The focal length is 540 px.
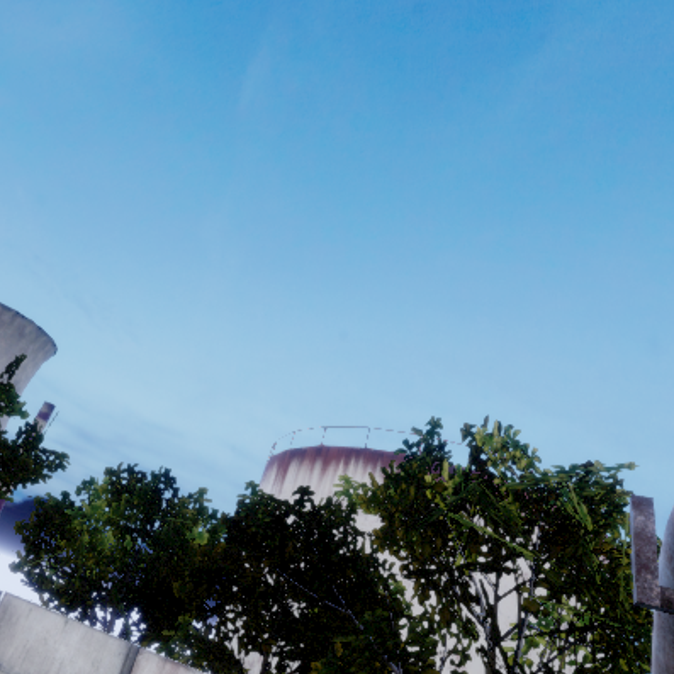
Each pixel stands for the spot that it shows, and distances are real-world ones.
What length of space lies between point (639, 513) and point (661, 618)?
59cm

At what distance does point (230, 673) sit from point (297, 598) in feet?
12.6

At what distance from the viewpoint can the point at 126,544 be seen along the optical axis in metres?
18.2

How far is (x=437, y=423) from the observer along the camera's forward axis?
11389 millimetres

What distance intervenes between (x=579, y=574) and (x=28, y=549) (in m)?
12.9

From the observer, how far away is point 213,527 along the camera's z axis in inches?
685

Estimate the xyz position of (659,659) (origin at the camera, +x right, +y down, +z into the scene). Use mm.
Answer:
(1300, 1329, 2533)

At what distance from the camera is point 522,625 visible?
9.14 metres

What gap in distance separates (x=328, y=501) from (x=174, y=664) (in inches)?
186

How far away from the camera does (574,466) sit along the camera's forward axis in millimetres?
7713

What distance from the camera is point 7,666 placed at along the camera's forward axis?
26.2 ft

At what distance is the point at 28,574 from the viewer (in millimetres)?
13561

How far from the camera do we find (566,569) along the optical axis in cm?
855

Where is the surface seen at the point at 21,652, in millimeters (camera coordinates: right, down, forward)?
(-4926, 4869, 8048)

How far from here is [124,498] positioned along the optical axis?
54.8ft

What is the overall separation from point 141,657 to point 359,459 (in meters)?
69.6

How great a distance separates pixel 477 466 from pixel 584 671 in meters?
3.30

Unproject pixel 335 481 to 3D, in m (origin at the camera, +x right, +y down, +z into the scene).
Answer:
(-1.03, 19.55, 75.91)
